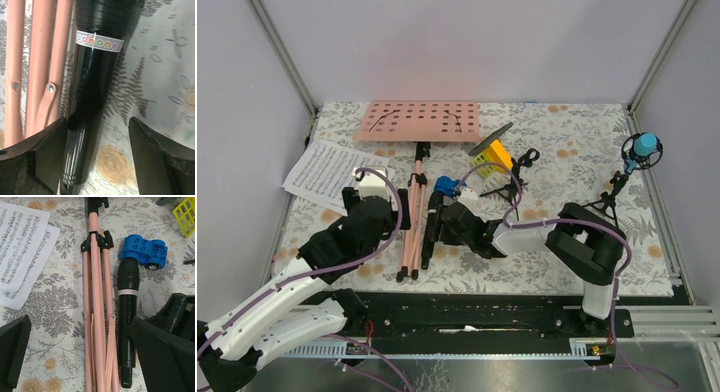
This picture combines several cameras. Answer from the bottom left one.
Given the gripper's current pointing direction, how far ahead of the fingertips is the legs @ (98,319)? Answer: 8.5 cm ahead.
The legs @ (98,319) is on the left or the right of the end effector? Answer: right
